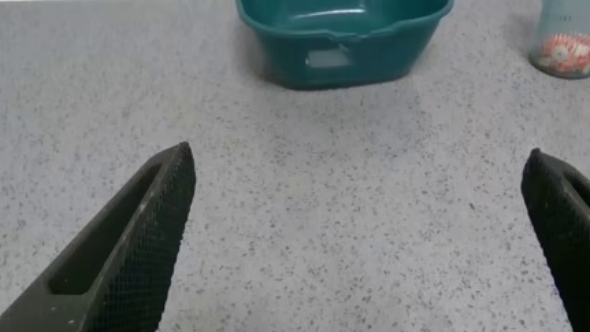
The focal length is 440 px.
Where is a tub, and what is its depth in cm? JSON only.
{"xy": [341, 10], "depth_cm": 55.7}
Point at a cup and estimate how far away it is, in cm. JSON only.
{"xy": [587, 10], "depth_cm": 40.8}
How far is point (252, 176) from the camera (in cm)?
37.1
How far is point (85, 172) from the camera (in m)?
0.38
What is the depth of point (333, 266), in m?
0.31
